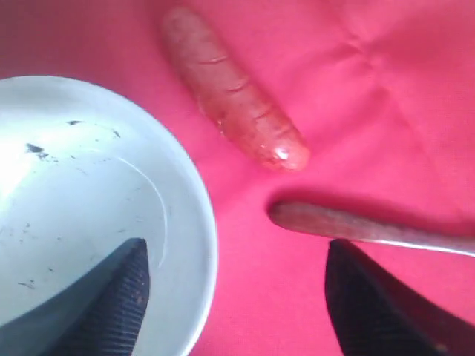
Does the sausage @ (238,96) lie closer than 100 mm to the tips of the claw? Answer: yes
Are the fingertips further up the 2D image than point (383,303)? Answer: yes
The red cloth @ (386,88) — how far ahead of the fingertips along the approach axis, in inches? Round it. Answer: 4 in
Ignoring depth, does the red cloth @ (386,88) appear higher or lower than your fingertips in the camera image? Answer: higher
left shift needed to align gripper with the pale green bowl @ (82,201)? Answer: yes
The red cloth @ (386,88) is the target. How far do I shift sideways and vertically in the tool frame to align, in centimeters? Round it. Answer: 8 cm right / 4 cm up
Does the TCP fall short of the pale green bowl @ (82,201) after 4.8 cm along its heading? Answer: yes
